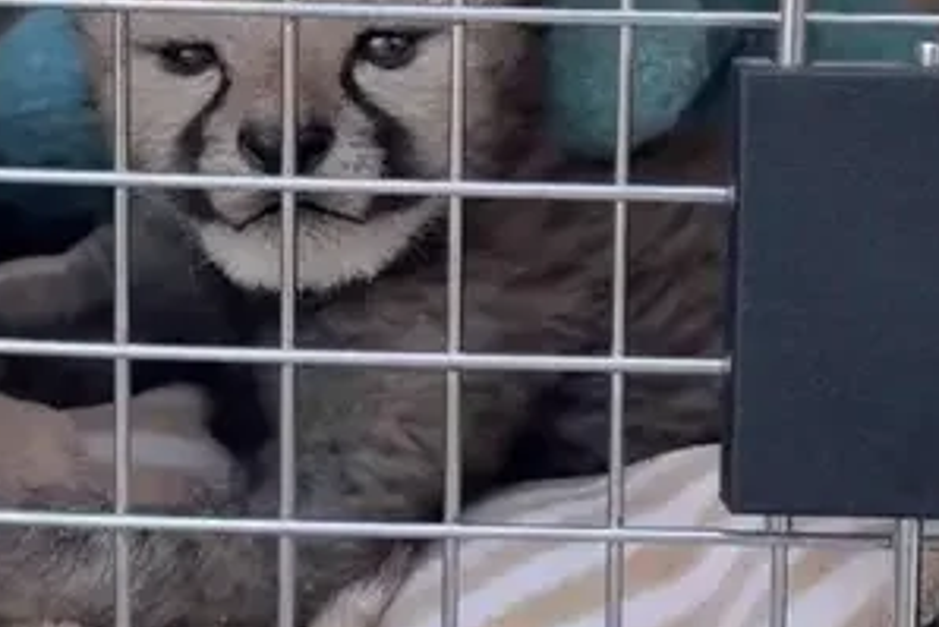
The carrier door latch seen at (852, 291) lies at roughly 58.8 cm from the camera.
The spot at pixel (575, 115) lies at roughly 80.4 cm from the camera.
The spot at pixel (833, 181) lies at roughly 58.6 cm from the camera.
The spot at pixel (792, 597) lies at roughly 65.5 cm from the camera.
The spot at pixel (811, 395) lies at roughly 59.0 cm from the camera.
